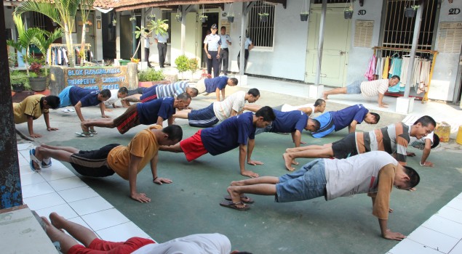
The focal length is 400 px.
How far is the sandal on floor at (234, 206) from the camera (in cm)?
448.0
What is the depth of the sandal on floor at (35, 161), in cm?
521.1
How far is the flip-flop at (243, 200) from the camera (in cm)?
462.9
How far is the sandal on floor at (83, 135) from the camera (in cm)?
707.8
